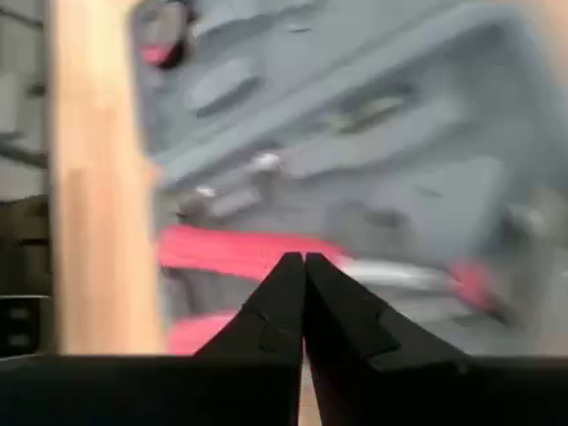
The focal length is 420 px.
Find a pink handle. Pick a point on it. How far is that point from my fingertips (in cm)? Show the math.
Where the fingertips would meet: pixel (301, 267), depth ≈ 10.9 cm
Pink handle: pixel (242, 254), depth ≈ 21.8 cm
Forward = object depth − fingertip depth = 21.8 − 10.9 = 10.9 cm
Right of the fingertips ≈ -2.0 cm
Down from the fingertips ≈ 1.2 cm
Total distance = √(forward² + right² + down²) = √(10.9² + (-2.0)² + 1.2²) = 11.1 cm
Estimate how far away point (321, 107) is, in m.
0.209
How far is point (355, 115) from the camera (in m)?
0.197
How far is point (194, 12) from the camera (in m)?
0.284
